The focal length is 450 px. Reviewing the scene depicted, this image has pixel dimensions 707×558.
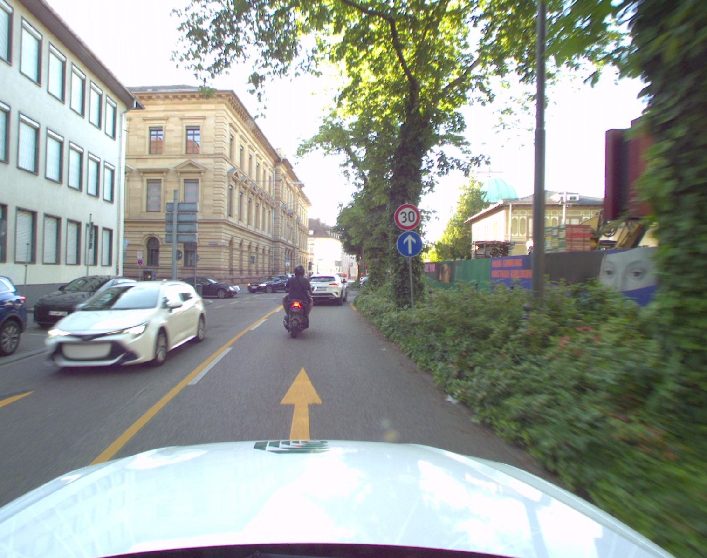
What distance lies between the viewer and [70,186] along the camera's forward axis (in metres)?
18.4

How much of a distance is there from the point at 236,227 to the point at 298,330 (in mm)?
31291

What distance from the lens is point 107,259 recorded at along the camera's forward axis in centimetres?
2298

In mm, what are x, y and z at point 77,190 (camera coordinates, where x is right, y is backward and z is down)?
(-12813, -19119, -4044)

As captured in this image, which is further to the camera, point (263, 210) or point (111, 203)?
point (263, 210)

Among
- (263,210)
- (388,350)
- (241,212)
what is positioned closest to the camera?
(388,350)

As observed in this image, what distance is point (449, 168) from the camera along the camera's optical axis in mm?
12438

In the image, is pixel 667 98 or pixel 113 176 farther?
pixel 113 176

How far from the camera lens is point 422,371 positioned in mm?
7080

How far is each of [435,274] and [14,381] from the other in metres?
17.8

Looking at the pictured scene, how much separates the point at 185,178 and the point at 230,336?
2977cm

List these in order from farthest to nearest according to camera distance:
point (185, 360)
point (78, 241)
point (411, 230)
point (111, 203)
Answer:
point (111, 203), point (78, 241), point (411, 230), point (185, 360)

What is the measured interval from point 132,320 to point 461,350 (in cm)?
515

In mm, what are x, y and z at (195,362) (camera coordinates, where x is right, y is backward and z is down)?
(-2699, -7346, 1400)

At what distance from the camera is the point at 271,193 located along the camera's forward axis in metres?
57.1

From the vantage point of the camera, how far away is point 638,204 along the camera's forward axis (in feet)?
11.7

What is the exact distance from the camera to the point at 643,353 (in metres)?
3.81

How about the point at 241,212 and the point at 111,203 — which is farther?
the point at 241,212

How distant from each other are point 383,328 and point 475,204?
69.9 m

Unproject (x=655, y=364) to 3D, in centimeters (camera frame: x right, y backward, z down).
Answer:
(211, -362, 60)

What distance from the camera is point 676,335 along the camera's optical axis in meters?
3.47

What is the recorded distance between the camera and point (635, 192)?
3.51m

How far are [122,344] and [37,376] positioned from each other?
134cm
